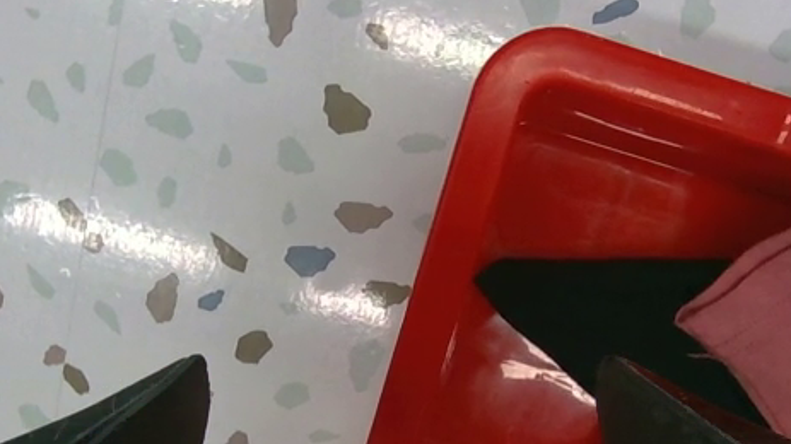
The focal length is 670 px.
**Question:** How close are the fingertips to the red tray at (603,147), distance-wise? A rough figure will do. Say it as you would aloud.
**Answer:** One hundred thirty-two millimetres.

